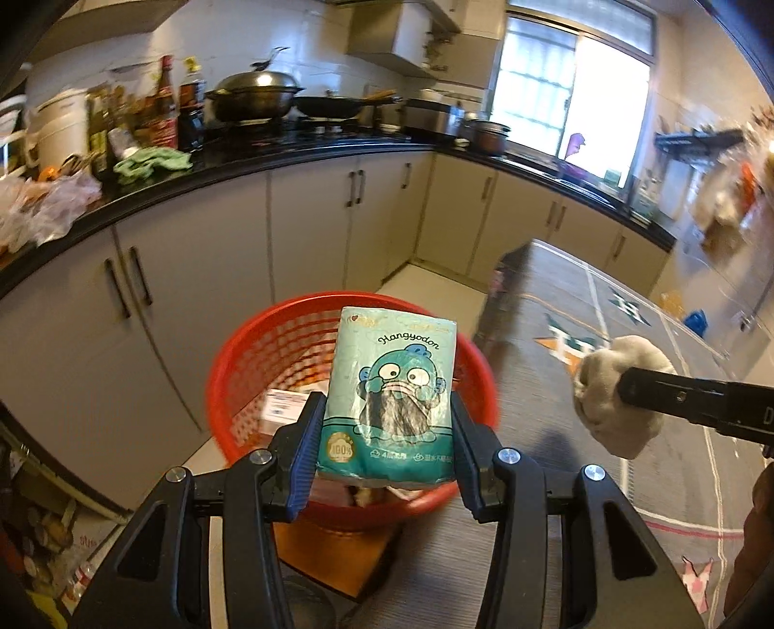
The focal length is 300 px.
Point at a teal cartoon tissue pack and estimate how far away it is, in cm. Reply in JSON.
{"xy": [388, 411], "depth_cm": 10.0}
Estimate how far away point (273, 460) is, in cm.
7.4
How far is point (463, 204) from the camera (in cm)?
151.3
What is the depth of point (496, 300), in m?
0.67
